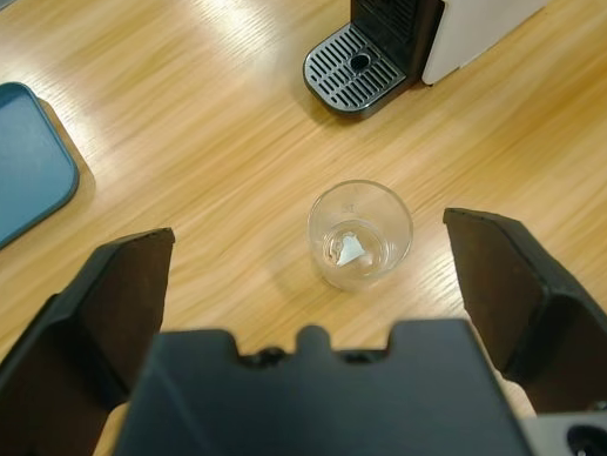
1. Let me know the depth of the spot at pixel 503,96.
35.0 centimeters.
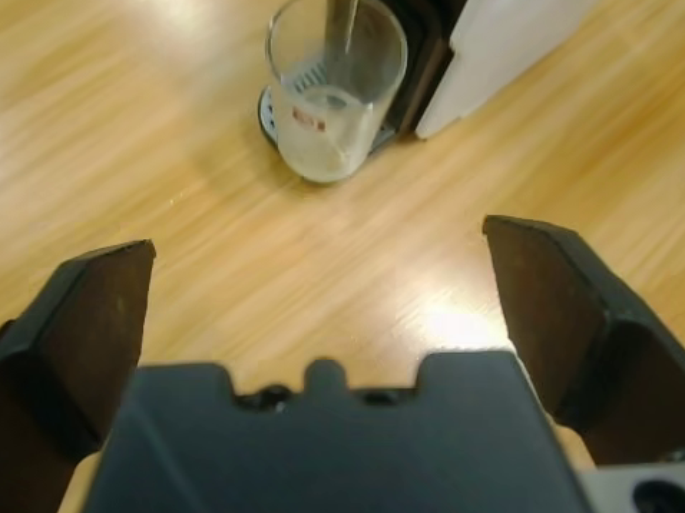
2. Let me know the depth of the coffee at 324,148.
25.1 centimeters.
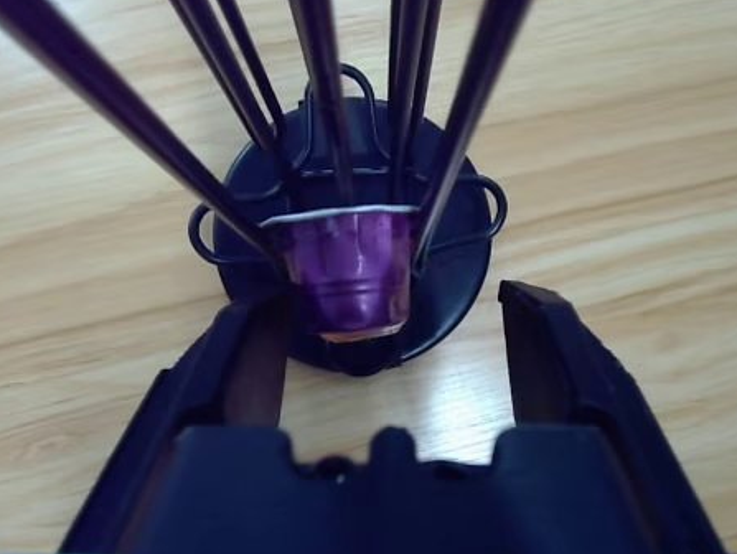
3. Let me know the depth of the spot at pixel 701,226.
20.2 centimeters.
